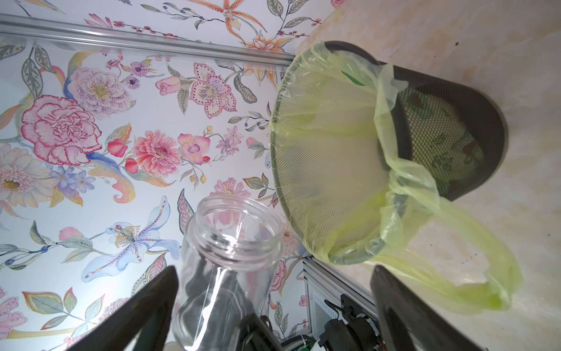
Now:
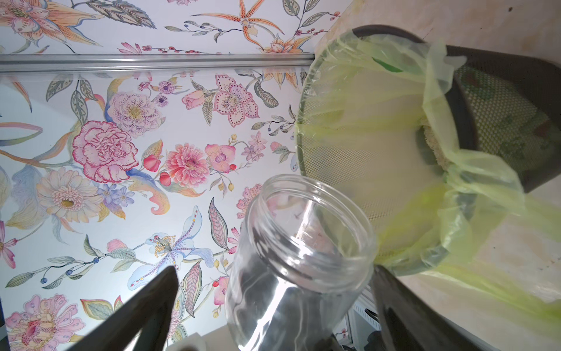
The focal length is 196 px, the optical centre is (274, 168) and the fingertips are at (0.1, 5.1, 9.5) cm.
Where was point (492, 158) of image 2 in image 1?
[419, 167]
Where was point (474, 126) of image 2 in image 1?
[410, 140]
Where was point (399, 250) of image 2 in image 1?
[351, 243]
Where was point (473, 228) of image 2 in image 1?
[404, 224]
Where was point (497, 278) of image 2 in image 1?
[425, 267]
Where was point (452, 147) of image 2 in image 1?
[392, 156]
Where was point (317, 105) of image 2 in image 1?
[292, 106]
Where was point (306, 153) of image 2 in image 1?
[279, 151]
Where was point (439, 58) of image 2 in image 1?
[388, 80]
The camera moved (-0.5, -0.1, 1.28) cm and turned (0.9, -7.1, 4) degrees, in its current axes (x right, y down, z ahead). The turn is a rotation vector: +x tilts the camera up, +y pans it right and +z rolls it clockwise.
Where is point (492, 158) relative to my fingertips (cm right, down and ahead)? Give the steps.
Same point in image 1: (419, 167)
Lens distortion: small
Without the rotation = (419, 167) rotated by (-0.9, 7.1, -4) degrees = (460, 158)
Shift in x = 460 - 492 = -32 px
Pixels from centre = 460 - 274 = 186 px
Depth = (focal length × move right - pixels from centre × move ahead) / shift = (196 × (-0.5) - 186 × 1.28) / (-32) = (-98 - 238.08) / (-32) = -336.08 / (-32) = 10.5 cm
Right of the camera = (x - centre x) × depth / focal length = (492 - 274) × 10.5 / 196 = 11.7 cm
Down from the camera = (y - centre y) × depth / focal length = (158 - 168) × 10.5 / 196 = -0.5 cm
Offset = (right, down, depth) - fingertips = (11.7, -0.5, 10.5) - (0.1, 5.1, 9.5) = (11.6, -5.6, 1.0) cm
Between the fingers? no
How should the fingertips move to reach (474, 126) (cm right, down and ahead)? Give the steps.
Same point in image 1: (410, 140)
Lens distortion: small
Without the rotation = (410, 140) rotated by (-0.9, 7.1, -4) degrees = (447, 129)
Shift in x = 447 - 474 = -27 px
Pixels from centre = 447 - 274 = 173 px
Depth = (focal length × move right - pixels from centre × move ahead) / shift = (196 × (-0.5) - 173 × 1.28) / (-27) = (-98 - 221.44) / (-27) = -319.44 / (-27) = 11.8 cm
Right of the camera = (x - centre x) × depth / focal length = (474 - 274) × 11.8 / 196 = 12.0 cm
Down from the camera = (y - centre y) × depth / focal length = (126 - 168) × 11.8 / 196 = -2.5 cm
Offset = (right, down, depth) - fingertips = (12.0, -2.5, 11.8) - (0.1, 5.1, 9.5) = (11.9, -7.6, 2.3) cm
Between the fingers? no
